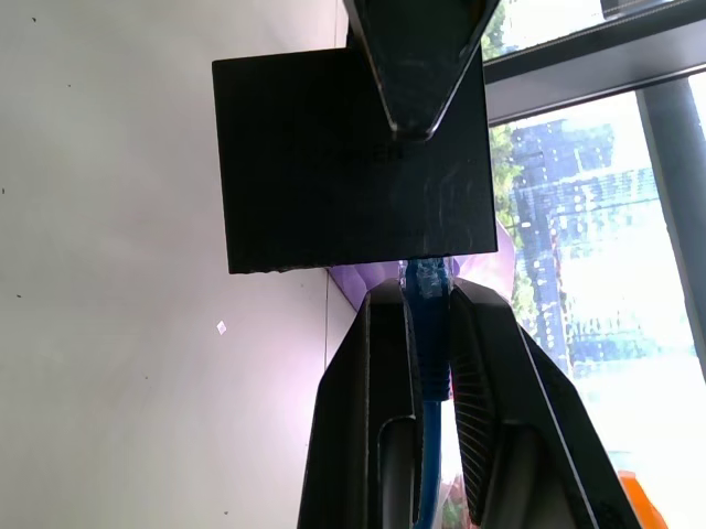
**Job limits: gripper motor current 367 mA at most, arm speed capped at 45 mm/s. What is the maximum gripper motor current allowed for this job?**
The maximum gripper motor current is 367 mA.

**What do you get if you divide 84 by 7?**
Dividing 84 by 7 gives 12.

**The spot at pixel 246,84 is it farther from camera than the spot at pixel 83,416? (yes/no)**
No

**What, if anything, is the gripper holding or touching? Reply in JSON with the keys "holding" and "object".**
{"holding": true, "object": "slim blue stick-like object"}

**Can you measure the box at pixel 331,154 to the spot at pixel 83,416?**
133 mm

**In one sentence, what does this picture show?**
A black gripper holds a slim blue object over a pale, speckled surface, with a flat black rectangular object in front of it and bright windows to the right.

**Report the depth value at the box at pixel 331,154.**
80 mm

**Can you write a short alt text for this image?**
Black robot gripper with a blue item between its jaws, beside a bright window.

